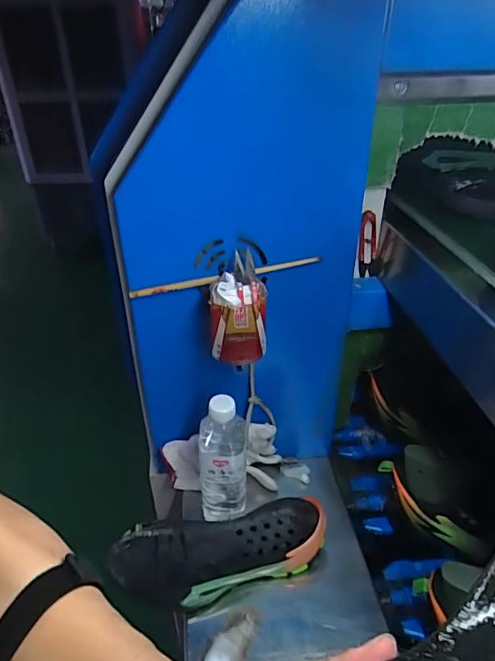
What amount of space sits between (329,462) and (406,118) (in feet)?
1.72

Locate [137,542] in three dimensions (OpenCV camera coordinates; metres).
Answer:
(-0.143, 0.275, 0.611)

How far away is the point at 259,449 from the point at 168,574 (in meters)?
0.21

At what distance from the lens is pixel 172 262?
1.03 metres

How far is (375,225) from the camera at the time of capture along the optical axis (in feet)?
1.94

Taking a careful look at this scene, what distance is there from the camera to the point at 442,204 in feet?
2.03

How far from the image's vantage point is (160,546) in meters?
0.62

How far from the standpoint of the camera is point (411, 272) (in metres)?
0.62

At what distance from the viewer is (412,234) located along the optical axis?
571 mm

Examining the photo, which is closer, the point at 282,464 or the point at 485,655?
the point at 485,655

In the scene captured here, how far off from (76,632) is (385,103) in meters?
0.56

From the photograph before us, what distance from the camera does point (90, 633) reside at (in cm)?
27.3

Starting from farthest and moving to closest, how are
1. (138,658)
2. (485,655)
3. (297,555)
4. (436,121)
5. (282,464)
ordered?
(282,464) → (297,555) → (436,121) → (138,658) → (485,655)

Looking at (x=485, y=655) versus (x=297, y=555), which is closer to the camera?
(x=485, y=655)

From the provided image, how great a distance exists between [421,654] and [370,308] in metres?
0.46

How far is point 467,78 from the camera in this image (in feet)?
1.65

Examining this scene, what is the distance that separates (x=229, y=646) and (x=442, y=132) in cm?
55.9

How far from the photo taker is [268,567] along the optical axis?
59.6 cm

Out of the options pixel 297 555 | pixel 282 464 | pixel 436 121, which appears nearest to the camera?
pixel 436 121

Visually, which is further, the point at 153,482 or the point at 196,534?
the point at 153,482

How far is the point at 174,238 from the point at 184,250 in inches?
1.29

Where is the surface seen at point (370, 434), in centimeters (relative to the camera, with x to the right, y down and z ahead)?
(21.7, 18.3, 83.5)

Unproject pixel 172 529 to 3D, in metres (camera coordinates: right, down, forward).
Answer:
(-0.100, 0.265, 0.628)
